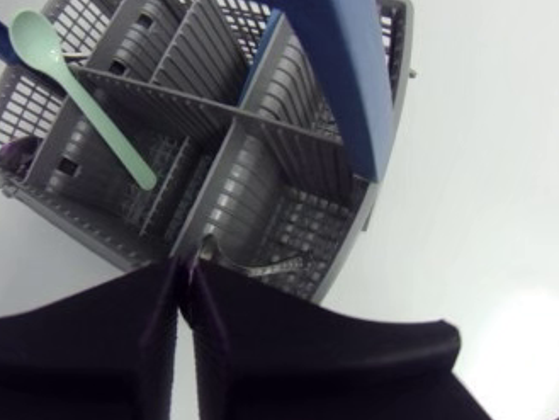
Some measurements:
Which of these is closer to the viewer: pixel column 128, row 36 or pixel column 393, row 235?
pixel column 128, row 36

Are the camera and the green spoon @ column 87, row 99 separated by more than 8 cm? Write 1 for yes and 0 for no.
1

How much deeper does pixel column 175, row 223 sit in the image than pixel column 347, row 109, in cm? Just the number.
15.6

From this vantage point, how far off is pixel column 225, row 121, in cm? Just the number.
17.2

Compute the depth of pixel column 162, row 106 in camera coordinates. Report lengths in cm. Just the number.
18.4

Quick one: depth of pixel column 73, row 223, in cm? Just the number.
16.1

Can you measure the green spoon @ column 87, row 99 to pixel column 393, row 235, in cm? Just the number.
20.1

